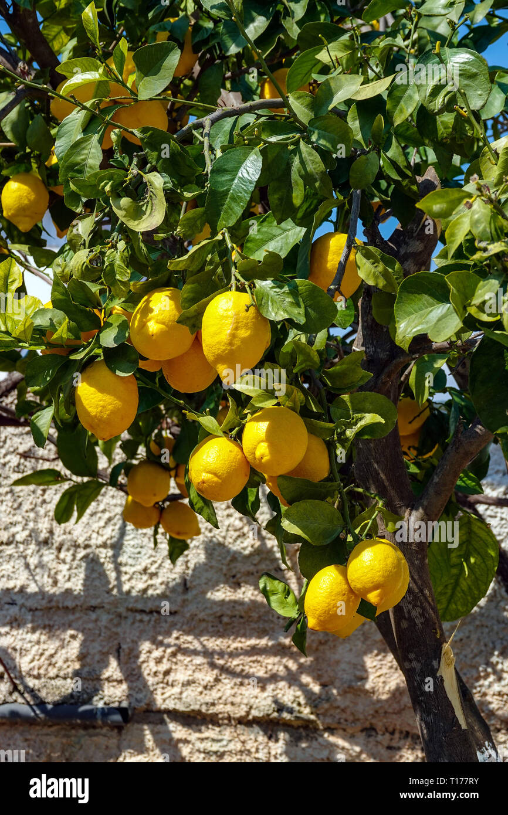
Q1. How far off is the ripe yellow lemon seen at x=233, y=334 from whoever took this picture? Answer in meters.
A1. 0.928m

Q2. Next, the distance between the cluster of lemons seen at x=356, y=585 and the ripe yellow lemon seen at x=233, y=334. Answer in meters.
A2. 0.284m

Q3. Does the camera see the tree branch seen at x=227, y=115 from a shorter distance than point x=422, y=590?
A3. Yes

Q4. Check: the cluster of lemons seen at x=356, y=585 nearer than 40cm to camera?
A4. No

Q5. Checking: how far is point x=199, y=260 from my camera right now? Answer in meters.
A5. 0.978m

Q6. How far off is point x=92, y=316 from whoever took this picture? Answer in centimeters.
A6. 106.2cm

